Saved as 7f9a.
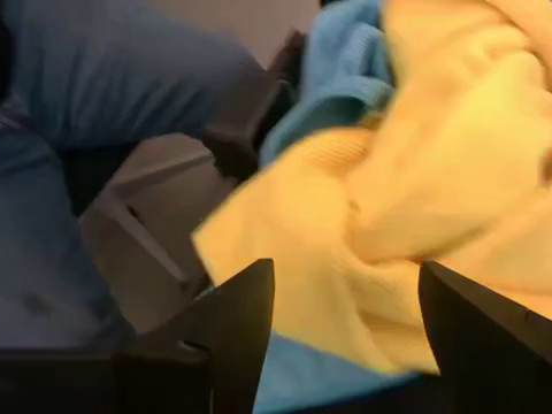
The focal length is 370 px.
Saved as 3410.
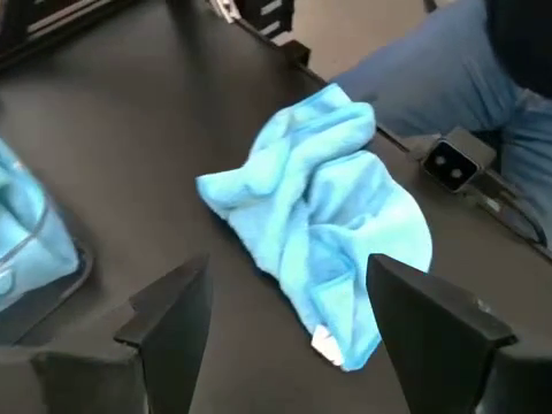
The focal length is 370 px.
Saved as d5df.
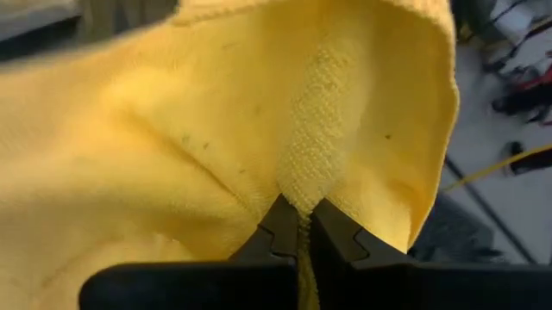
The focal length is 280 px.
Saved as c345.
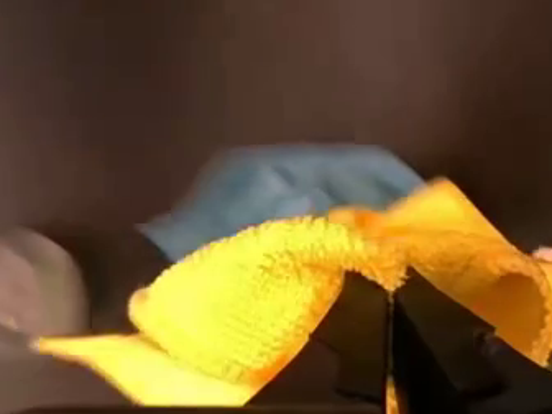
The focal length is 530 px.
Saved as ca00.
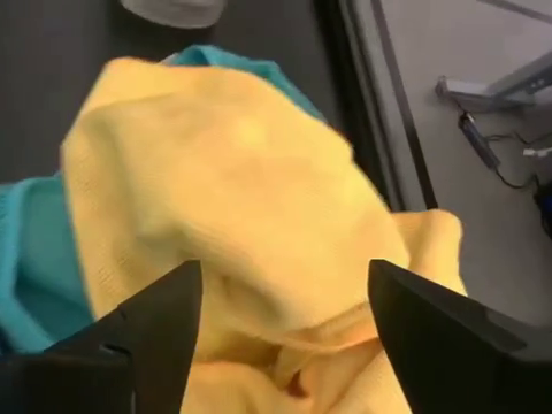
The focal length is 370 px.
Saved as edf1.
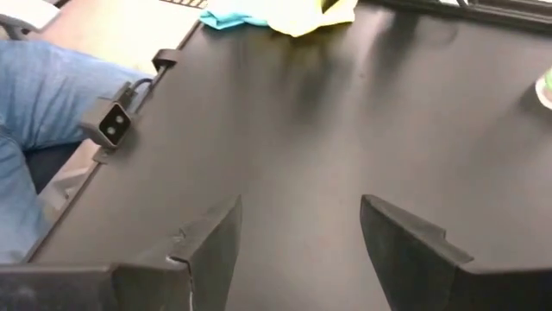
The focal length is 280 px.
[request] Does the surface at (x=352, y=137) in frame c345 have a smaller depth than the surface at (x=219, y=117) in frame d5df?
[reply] no
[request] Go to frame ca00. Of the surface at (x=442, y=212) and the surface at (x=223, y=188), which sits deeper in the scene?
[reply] the surface at (x=442, y=212)
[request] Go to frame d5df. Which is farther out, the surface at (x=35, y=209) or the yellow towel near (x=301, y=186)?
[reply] the surface at (x=35, y=209)
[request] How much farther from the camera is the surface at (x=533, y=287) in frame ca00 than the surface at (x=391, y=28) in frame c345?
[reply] 59.3 inches
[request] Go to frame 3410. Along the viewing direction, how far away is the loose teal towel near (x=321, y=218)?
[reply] 12.2 inches
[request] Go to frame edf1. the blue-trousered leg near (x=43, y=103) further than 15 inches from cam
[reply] yes
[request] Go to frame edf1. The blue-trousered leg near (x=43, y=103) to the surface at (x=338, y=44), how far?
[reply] 27.4 inches
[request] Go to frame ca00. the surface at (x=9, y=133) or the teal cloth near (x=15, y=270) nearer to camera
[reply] the teal cloth near (x=15, y=270)
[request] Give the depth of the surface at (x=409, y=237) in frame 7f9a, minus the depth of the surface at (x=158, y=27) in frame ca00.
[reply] -4.1 inches
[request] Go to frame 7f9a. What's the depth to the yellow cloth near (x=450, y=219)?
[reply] 5.0 inches
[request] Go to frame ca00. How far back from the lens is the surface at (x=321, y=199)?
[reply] 5.6 inches
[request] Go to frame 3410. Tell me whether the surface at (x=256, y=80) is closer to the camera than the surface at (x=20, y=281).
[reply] no
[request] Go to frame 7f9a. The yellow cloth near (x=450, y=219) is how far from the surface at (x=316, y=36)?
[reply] 5.2 inches
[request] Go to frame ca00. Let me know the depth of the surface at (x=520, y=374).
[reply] 2.1 inches
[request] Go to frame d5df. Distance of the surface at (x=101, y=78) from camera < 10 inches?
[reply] yes
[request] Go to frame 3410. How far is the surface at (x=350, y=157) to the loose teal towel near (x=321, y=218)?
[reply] 2.3 inches
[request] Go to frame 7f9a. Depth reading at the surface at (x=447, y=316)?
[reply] 3.3 inches
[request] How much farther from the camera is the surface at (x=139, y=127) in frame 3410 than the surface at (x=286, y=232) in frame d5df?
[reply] 12.1 inches
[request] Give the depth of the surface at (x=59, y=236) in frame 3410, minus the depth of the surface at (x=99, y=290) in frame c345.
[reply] -3.2 inches
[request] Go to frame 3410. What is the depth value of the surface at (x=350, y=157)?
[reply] 12.6 inches
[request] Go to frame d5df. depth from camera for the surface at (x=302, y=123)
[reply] 3.6 inches
